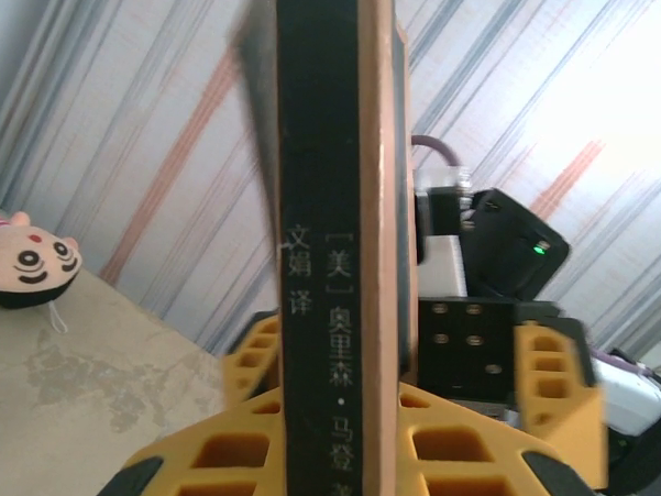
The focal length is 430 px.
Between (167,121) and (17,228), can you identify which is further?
(167,121)

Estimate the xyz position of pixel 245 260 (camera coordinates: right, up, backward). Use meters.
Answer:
(-0.145, -0.021, -0.737)

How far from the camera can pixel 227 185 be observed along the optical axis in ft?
2.33

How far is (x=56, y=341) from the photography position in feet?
1.79

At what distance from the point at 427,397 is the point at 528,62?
68.0cm

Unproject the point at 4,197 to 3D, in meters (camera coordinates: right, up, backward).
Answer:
(-0.573, 0.089, -0.749)

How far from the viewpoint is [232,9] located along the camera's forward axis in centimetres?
64.0

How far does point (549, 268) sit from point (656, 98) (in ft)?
1.76

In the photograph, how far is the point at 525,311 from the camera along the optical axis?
0.607ft

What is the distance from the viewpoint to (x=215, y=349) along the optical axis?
78.3 cm

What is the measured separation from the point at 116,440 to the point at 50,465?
72mm

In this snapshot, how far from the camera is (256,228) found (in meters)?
0.72

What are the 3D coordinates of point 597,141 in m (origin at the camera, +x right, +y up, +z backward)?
(0.406, 0.162, -0.642)

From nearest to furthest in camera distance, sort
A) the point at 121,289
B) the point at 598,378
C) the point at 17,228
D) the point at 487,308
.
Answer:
1. the point at 598,378
2. the point at 487,308
3. the point at 17,228
4. the point at 121,289

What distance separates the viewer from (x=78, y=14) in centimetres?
66.2

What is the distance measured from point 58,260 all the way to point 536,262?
55.3 cm

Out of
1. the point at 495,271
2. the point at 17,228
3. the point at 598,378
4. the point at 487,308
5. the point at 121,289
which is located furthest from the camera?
the point at 121,289

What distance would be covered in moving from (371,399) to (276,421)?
0.03 metres

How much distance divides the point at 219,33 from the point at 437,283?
60.5cm

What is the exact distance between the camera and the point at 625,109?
62.7cm

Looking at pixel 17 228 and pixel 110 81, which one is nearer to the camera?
pixel 17 228

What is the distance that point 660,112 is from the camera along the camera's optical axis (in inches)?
24.56

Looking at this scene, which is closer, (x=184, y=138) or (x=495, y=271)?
(x=495, y=271)
